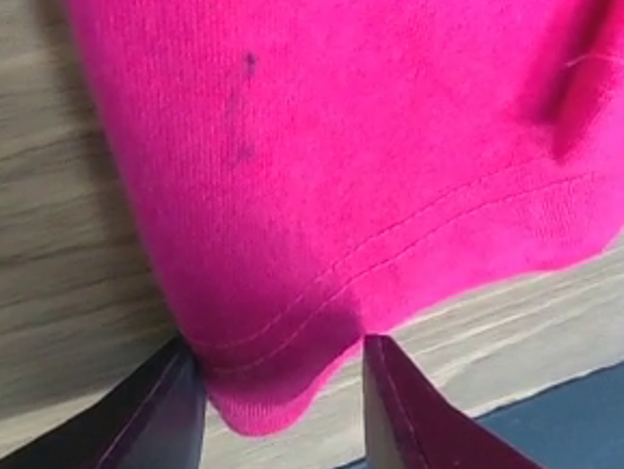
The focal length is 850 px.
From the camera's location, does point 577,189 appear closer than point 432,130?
No

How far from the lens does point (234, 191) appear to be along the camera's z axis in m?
0.12

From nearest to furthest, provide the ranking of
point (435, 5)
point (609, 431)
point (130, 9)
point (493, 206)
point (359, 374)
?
point (130, 9)
point (435, 5)
point (493, 206)
point (359, 374)
point (609, 431)

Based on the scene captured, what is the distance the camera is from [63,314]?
0.428 feet

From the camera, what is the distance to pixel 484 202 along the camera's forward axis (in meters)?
0.16

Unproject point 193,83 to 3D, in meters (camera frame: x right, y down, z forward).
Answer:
(-0.015, -0.019, 0.107)

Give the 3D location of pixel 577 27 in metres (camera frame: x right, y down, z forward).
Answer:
(0.043, -0.034, 0.138)

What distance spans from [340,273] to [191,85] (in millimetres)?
50

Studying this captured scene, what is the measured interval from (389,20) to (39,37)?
48mm

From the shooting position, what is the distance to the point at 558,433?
0.864 feet

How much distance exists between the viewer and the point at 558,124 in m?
0.15

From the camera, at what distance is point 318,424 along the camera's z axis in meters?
0.19

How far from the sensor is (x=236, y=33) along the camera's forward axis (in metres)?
0.10

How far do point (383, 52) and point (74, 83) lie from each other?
0.144 ft

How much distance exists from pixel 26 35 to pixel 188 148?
25 mm

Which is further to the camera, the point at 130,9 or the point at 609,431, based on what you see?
the point at 609,431

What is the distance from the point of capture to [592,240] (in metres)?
0.18

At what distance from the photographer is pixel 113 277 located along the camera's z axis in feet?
0.43

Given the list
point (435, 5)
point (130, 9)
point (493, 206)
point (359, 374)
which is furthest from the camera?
point (359, 374)

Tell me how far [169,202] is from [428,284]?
0.06 meters

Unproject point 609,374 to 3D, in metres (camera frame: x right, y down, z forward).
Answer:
(0.089, 0.042, 0.251)

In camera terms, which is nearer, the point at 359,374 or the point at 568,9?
the point at 568,9

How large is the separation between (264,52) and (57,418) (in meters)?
0.08
